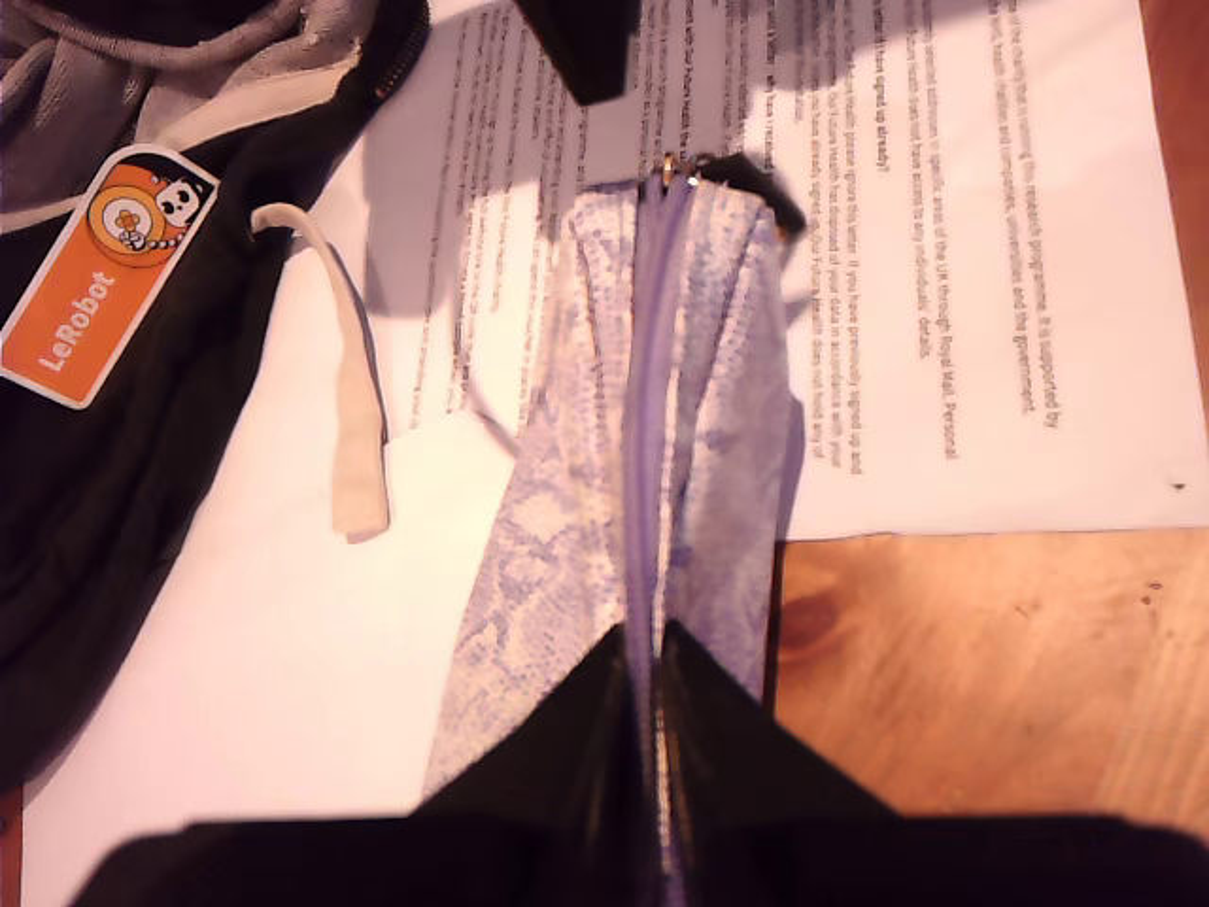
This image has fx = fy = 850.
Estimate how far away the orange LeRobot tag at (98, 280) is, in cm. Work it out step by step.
Real size ≈ 10.0 cm
Opposite edges: (32, 387), (178, 153)
Size in the image = √((178 − 32)² + (387 − 153)²) = 276 px
Distance = focal length × real size / size in the image = 850 × 10.0 / 276 = 30.8 cm
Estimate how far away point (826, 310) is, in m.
0.221
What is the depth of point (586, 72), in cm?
17.5
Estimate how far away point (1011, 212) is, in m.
0.209
